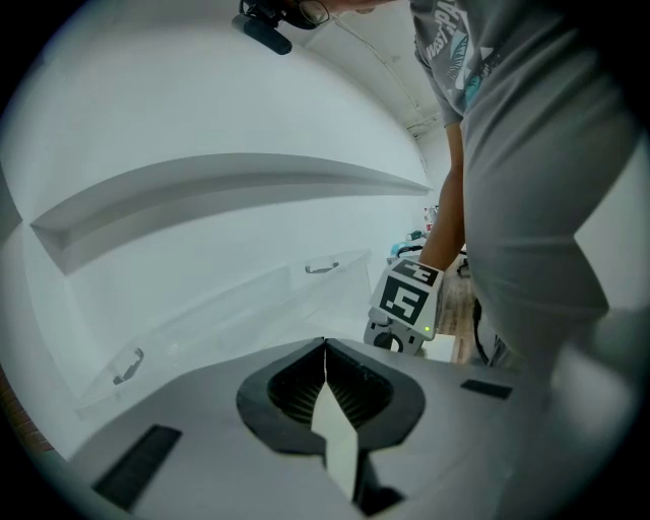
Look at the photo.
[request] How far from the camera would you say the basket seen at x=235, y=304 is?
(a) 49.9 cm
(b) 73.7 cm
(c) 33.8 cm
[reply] (a)
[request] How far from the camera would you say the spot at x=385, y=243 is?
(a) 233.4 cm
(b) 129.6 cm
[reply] (b)
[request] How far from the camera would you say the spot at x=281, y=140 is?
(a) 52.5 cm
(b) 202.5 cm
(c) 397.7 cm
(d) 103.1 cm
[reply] (a)
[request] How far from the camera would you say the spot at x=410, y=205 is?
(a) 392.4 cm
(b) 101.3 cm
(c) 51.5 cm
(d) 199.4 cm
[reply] (d)
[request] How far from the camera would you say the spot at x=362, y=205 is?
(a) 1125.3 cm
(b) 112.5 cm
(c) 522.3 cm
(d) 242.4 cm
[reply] (b)
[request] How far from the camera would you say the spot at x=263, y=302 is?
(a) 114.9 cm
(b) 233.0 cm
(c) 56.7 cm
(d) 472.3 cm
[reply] (c)
